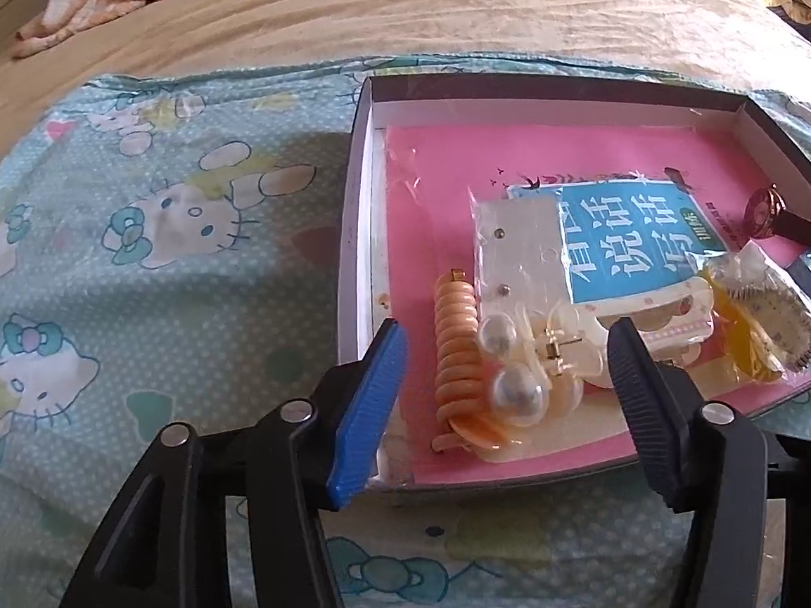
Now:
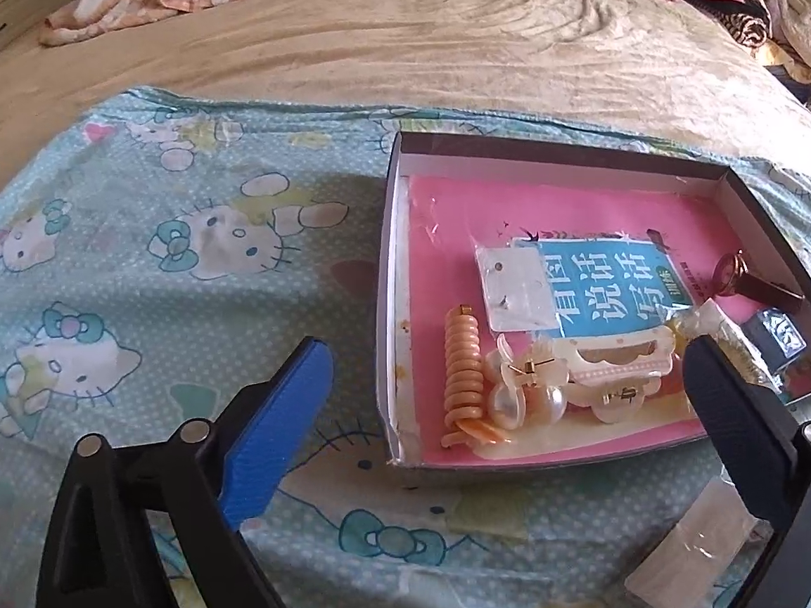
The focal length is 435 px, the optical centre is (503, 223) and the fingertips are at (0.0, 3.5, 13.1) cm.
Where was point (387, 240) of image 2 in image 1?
[355, 198]
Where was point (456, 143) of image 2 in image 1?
[435, 84]
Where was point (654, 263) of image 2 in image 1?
[677, 205]
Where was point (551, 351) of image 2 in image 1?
[566, 322]
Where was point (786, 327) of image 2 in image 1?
out of view
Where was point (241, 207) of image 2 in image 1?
[197, 183]
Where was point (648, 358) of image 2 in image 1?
[684, 319]
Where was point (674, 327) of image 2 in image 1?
[709, 278]
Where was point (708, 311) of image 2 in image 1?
[750, 256]
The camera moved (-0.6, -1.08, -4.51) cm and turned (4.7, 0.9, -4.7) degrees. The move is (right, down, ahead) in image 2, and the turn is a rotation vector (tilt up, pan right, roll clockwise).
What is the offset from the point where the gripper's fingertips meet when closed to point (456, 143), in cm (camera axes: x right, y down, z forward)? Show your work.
Same point in image 1: (435, 84)
Lens distortion: too large to triangulate
Estimated depth ≈ 31.1 cm
Right of the camera ≈ -3.5 cm
Down from the camera ≈ -5.8 cm
From the fingertips = (right, down, depth) - fingertips = (-3.5, -5.8, 31.1) - (0.0, 3.5, 13.1) = (-3.5, -9.3, 18.0) cm
Would the fingertips close on that exact spot? no
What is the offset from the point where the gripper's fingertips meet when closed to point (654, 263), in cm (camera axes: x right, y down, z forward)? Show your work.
Same point in image 1: (677, 205)
Lens distortion: too large to triangulate
Estimated depth ≈ 30.0 cm
Right of the camera ≈ 10.9 cm
Down from the camera ≈ 2.9 cm
From the fingertips = (right, down, depth) - fingertips = (10.9, 2.9, 30.0) - (0.0, 3.5, 13.1) = (10.9, -0.6, 16.9) cm
Would the fingertips close on that exact spot? no
